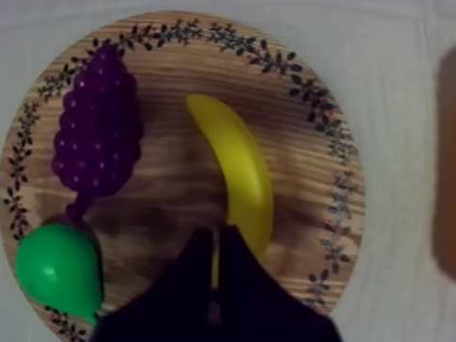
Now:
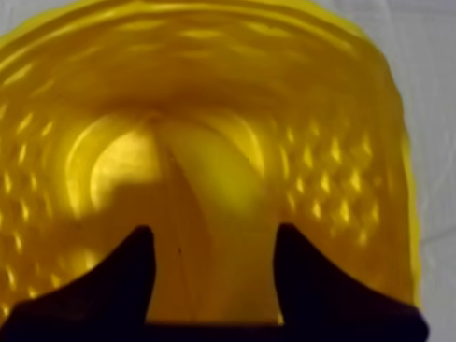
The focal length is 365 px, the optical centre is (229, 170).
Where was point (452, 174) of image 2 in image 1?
out of view
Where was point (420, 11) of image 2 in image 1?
out of view
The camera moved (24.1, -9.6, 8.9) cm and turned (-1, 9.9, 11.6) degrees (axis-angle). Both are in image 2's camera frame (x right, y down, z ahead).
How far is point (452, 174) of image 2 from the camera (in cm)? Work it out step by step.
In image 1: out of view, so can't triangulate
Depth: about 24.5 cm
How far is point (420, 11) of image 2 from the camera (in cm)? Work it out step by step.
In image 1: out of view, so can't triangulate
Depth: about 24.2 cm
